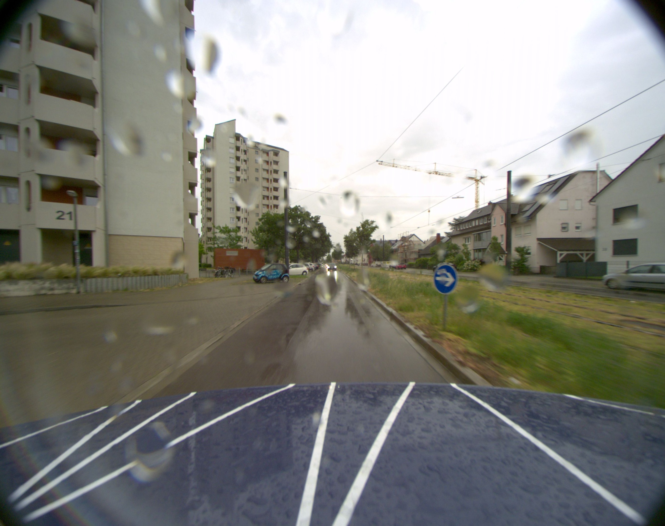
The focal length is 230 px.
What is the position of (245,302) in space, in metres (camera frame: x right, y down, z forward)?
(-3.72, 1.55, 9.83)

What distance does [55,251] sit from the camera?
13005 mm

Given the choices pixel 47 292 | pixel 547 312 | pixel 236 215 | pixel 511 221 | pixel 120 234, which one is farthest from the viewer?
pixel 236 215

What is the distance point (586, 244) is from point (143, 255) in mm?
42865

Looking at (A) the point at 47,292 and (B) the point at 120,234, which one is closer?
(A) the point at 47,292

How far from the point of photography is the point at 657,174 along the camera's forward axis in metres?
18.0

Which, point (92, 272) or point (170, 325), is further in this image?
point (92, 272)

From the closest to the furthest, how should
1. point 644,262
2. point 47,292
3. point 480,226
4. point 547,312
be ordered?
point 547,312
point 47,292
point 644,262
point 480,226

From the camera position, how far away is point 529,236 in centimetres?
2923

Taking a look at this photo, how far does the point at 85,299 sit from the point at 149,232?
6.30m

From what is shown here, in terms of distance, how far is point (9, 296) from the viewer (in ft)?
32.0

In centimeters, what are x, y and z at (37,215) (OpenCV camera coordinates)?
(-1439, -241, 1132)

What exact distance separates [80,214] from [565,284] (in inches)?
1211

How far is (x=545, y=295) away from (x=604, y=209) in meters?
18.7

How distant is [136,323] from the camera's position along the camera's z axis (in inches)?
251

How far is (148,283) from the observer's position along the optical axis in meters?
12.8

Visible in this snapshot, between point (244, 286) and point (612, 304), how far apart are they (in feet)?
59.3

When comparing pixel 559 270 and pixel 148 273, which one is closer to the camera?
pixel 148 273

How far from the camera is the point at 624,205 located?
65.6 ft

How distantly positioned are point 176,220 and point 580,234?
42.1 m

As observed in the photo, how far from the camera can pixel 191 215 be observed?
69.5 feet

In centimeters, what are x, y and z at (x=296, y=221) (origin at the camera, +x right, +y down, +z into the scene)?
(-505, -602, 3162)

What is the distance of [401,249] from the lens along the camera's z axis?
239 ft
